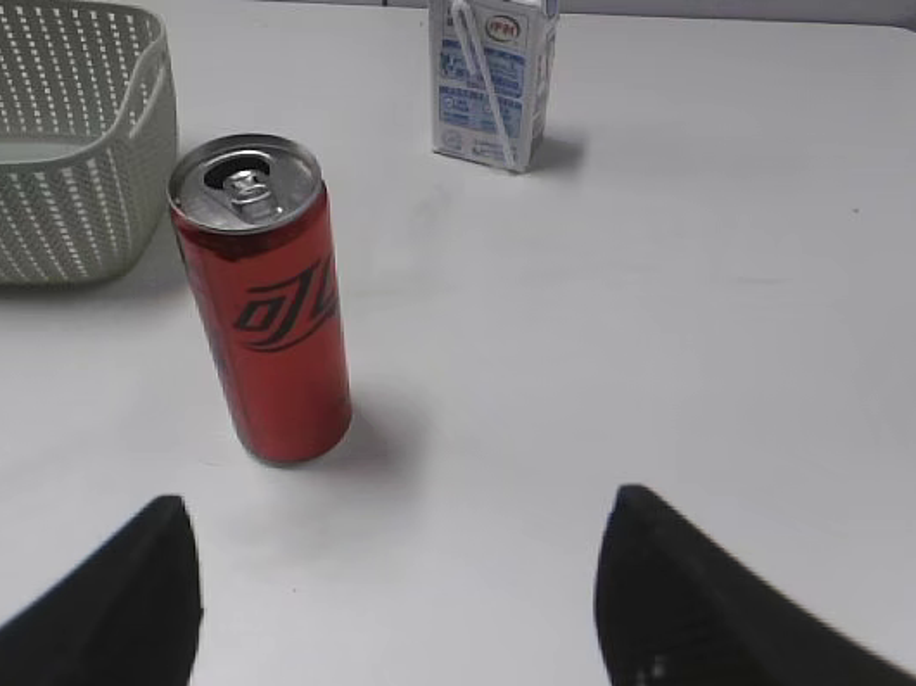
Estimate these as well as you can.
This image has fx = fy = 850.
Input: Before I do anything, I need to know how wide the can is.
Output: 5.2cm
